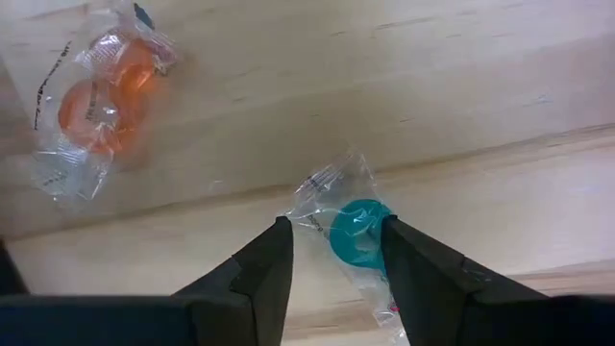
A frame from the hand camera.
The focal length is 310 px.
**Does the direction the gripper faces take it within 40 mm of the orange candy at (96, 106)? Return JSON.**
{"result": false}

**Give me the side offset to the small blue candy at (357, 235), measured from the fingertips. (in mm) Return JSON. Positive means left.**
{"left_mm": -7}

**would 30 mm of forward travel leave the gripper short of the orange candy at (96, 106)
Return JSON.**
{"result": false}

